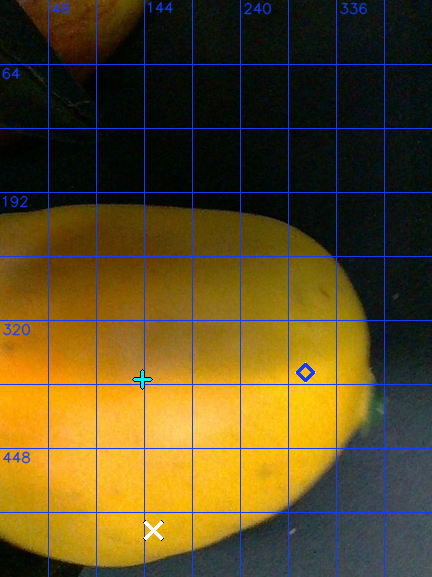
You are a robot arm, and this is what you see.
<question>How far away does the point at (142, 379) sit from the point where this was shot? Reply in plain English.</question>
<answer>The range from the camera to the point at (142, 379) is 6.0 cm.</answer>
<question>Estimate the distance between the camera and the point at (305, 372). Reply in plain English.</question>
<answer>The point at (305, 372) lies at roughly 6.4 cm from the camera.</answer>
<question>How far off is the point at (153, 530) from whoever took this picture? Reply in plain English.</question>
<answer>The depth of the point at (153, 530) is 6.5 cm.</answer>
